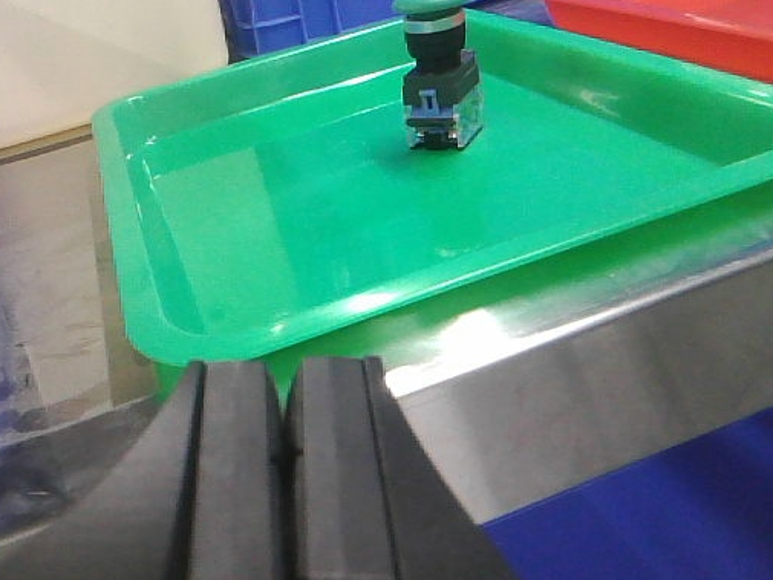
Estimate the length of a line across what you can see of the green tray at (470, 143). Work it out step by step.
Physical size ≈ 26.0 cm
Edges: (115, 250), (714, 71)
Size in the image = √((714 - 115)² + (250 - 71)²) = 625 px
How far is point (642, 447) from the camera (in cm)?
23.7
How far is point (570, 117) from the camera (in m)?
0.381
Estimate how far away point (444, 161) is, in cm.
37.1
